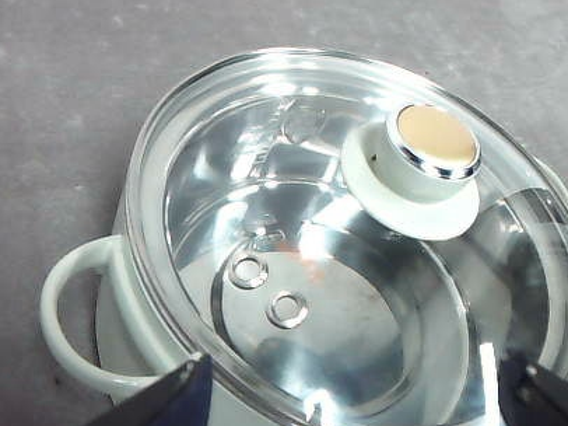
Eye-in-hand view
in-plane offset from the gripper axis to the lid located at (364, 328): Right by 0.4 cm / down by 12.7 cm.
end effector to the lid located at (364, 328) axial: 25.9 cm.
